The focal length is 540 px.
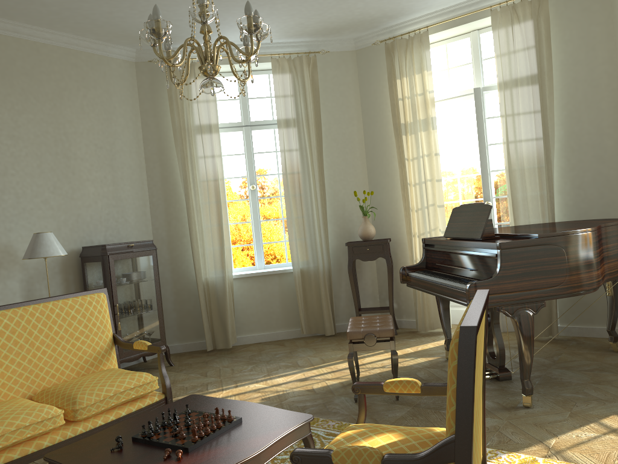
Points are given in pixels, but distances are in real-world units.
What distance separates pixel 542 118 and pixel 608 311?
6.37 ft

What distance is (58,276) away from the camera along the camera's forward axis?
544 cm

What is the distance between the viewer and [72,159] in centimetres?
564

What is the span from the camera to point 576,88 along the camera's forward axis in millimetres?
5258

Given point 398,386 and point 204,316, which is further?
point 204,316

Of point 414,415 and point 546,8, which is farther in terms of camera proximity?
point 546,8

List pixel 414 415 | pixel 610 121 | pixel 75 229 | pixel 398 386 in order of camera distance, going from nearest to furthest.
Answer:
1. pixel 398 386
2. pixel 414 415
3. pixel 610 121
4. pixel 75 229

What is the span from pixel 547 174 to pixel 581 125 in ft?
1.91

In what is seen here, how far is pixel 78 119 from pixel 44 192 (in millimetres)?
899

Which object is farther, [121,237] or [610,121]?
[121,237]

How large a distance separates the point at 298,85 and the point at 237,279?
245 cm

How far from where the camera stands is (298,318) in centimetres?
663

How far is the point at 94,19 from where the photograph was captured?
5.27 metres

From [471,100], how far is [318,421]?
4160 mm

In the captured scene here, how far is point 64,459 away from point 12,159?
374 centimetres

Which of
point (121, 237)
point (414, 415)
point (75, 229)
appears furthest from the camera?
point (121, 237)

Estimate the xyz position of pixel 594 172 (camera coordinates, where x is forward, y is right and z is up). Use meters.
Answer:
(5.22, 2.78, 0.58)

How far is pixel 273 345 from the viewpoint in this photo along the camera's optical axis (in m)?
6.30

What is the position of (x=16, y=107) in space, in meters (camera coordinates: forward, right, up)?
(5.21, -2.85, 1.21)

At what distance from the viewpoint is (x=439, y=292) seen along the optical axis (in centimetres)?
422

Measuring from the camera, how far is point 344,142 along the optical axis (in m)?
6.69

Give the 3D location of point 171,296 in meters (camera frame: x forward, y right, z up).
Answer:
(6.42, -1.65, -0.77)

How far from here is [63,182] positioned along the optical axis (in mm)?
5545
